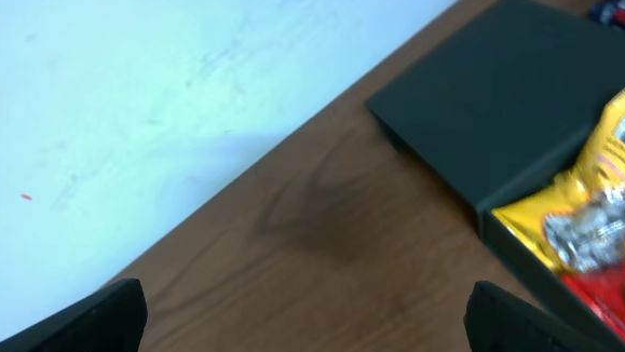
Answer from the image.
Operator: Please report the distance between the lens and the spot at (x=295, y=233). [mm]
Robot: About 443 millimetres.
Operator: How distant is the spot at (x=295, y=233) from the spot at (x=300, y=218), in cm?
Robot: About 2 centimetres.
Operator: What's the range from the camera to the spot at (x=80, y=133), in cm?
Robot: About 40 centimetres.
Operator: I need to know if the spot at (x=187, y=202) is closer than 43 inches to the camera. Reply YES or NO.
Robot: YES.
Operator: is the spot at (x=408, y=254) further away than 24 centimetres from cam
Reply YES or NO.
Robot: YES.
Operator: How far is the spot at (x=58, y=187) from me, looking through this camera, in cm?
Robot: About 43 centimetres.
